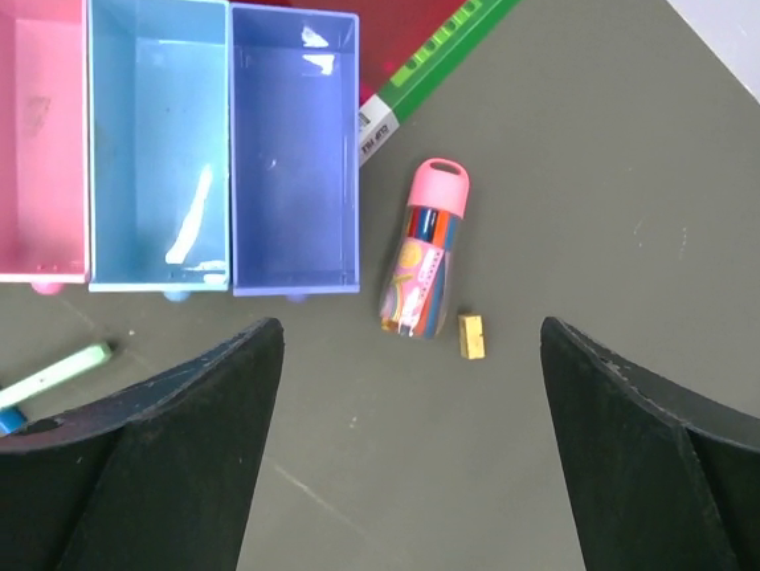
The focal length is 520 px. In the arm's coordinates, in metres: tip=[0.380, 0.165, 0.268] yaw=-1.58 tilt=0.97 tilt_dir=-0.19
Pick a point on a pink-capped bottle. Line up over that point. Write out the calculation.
Pink-capped bottle: pixel (413, 306)
Where the gripper would land: (328, 308)
Gap right in the image ≈ 0.054 m
Gap up in the image ≈ 0.002 m
Image right, in the arm's axes = (cos(yaw), sin(yaw)) = (cos(-1.58), sin(-1.58)) = (-0.009, -1.000)
Image up, in the arm's axes = (-sin(yaw), cos(yaw)) = (1.000, -0.009)
Move = gap right × image right + gap up × image up = 0.054 × (-0.009, -1.000) + 0.002 × (1.000, -0.009) = (0.002, -0.054) m
Goal = tip + move = (0.380, 0.165) + (0.002, -0.054) = (0.382, 0.111) m
Length of the move = √(0.002² + (-0.054)²) = 0.054 m
Lined up before the move (within 0.02 m)? 0.054 ≥ 0.02, so no
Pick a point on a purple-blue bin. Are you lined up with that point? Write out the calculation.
Purple-blue bin: pixel (295, 57)
Where the gripper would land: (328, 308)
Gap right in the image ≈ -0.031 m
Gap up in the image ≈ 0.176 m
Image right, in the arm's axes = (cos(yaw), sin(yaw)) = (cos(-1.58), sin(-1.58)) = (-0.009, -1.000)
Image up, in the arm's axes = (-sin(yaw), cos(yaw)) = (1.000, -0.009)
Move = gap right × image right + gap up × image up = -0.031 × (-0.009, -1.000) + 0.176 × (1.000, -0.009) = (0.176, 0.029) m
Goal = tip + move = (0.380, 0.165) + (0.176, 0.029) = (0.556, 0.194) m
Length of the move = √(0.176² + 0.029²) = 0.178 m
Lined up (within 0.02 m)? 0.178 ≥ 0.02, so no
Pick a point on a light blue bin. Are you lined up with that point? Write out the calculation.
Light blue bin: pixel (160, 48)
Where the gripper would land: (328, 308)
Gap right in the image ≈ -0.118 m
Gap up in the image ≈ 0.171 m
Image right, in the arm's axes = (cos(yaw), sin(yaw)) = (cos(-1.58), sin(-1.58)) = (-0.009, -1.000)
Image up, in the arm's axes = (-sin(yaw), cos(yaw)) = (1.000, -0.009)
Move = gap right × image right + gap up × image up = -0.118 × (-0.009, -1.000) + 0.171 × (1.000, -0.009) = (0.172, 0.116) m
Goal = tip + move = (0.380, 0.165) + (0.172, 0.116) = (0.552, 0.281) m
Length of the move = √(0.172² + 0.116²) = 0.207 m
Lined up (within 0.02 m)? 0.207 ≥ 0.02, so no
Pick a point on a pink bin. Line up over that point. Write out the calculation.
Pink bin: pixel (43, 4)
Where the gripper would land: (328, 308)
Gap right in the image ≈ -0.177 m
Gap up in the image ≈ 0.178 m
Image right, in the arm's axes = (cos(yaw), sin(yaw)) = (cos(-1.58), sin(-1.58)) = (-0.009, -1.000)
Image up, in the arm's axes = (-sin(yaw), cos(yaw)) = (1.000, -0.009)
Move = gap right × image right + gap up × image up = -0.177 × (-0.009, -1.000) + 0.178 × (1.000, -0.009) = (0.180, 0.175) m
Goal = tip + move = (0.380, 0.165) + (0.180, 0.175) = (0.560, 0.340) m
Length of the move = √(0.180² + 0.175²) = 0.251 m
Lined up before the move (within 0.02 m)? 0.251 ≥ 0.02, so no
